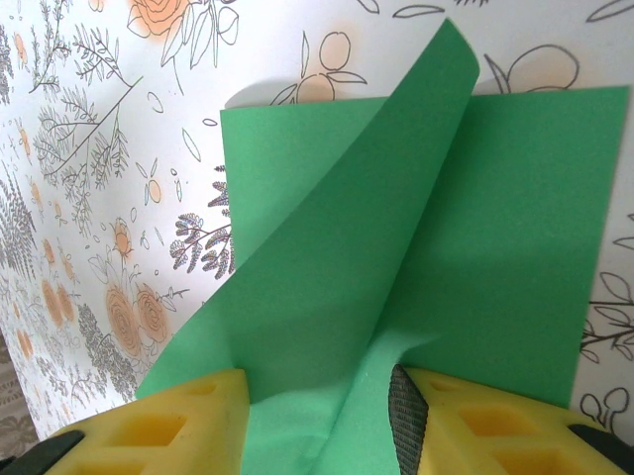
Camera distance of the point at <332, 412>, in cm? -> I'd say 10.4 centimeters.
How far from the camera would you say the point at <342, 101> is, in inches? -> It's about 3.3 inches away.
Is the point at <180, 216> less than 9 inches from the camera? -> yes
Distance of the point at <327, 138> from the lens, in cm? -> Close to 8.8 centimeters.
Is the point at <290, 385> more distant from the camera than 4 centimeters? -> yes
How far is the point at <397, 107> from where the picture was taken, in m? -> Approximately 0.066 meters.
